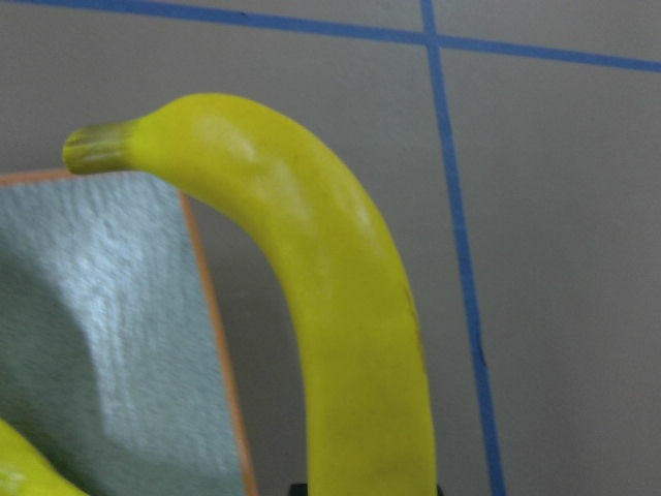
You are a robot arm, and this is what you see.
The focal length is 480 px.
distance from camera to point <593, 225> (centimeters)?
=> around 36.0 cm
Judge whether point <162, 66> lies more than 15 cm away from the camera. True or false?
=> true
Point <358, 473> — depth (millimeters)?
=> around 94 mm
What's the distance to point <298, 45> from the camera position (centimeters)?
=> around 31.6 cm
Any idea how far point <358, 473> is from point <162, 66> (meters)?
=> around 0.269 m
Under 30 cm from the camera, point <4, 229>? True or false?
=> true
